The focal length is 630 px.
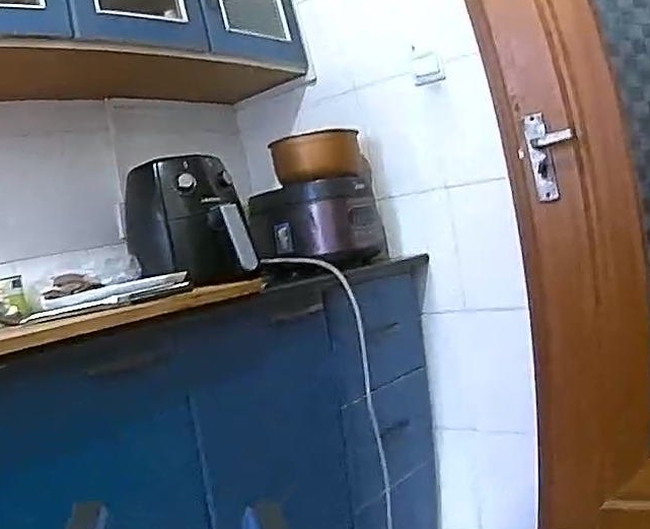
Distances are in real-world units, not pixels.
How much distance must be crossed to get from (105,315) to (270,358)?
14.91 inches

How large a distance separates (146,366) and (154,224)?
43.2 centimetres

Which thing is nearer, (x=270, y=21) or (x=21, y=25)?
(x=21, y=25)

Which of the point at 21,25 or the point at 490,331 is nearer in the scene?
the point at 21,25

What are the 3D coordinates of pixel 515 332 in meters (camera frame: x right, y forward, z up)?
(0.460, 1.436, -0.146)

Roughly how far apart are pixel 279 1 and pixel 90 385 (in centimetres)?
122.3

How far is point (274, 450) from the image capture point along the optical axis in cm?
109.2

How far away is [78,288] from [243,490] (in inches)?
18.45

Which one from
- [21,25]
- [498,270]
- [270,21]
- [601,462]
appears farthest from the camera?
[270,21]

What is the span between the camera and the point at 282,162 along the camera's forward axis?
1.498m

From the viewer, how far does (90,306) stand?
986 millimetres

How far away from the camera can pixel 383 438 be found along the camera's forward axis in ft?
4.539

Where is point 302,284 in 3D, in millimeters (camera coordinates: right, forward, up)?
(-41, 1159, -38)

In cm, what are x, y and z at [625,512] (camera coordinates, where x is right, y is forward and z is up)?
(70.1, 120.0, -50.2)

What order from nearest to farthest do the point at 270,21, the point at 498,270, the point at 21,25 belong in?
the point at 21,25 → the point at 498,270 → the point at 270,21

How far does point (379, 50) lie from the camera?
1548mm

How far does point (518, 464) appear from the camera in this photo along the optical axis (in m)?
1.453

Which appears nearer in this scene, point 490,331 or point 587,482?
point 587,482

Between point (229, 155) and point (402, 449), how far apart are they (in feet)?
3.138

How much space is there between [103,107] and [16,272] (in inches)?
19.67

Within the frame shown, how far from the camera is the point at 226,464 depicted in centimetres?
99.7

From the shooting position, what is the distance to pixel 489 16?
4.173 feet

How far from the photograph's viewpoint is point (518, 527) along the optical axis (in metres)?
1.458
